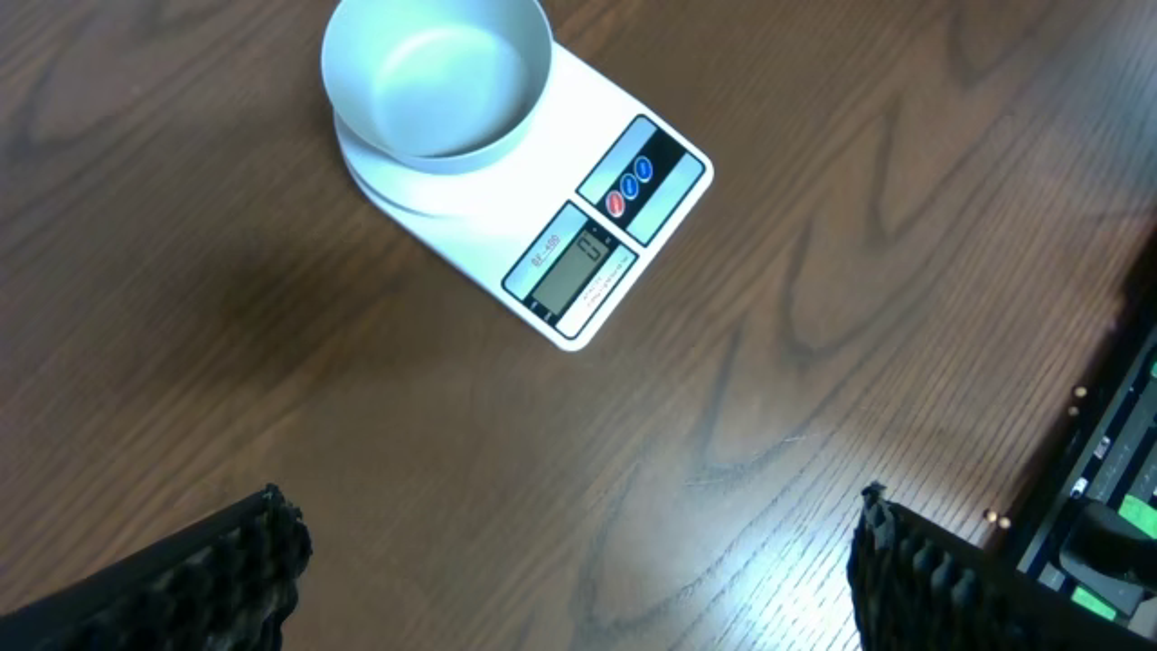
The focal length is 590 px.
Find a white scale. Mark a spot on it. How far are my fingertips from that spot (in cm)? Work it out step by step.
Where the fingertips would meet: at (577, 533), depth ≈ 9.5 cm
White scale: at (552, 225), depth ≈ 35.4 cm
Ahead = object depth - fingertip depth = 35.4 - 9.5 = 25.9 cm
Right of the fingertips ≈ -1.8 cm
Down from the fingertips ≈ -9.4 cm
Total distance = √(ahead² + right² + down²) = √(25.9² + (-1.8)² + (-9.4)²) = 27.6 cm
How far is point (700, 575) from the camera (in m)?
0.344
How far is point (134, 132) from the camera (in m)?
0.379
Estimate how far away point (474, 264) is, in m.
0.348
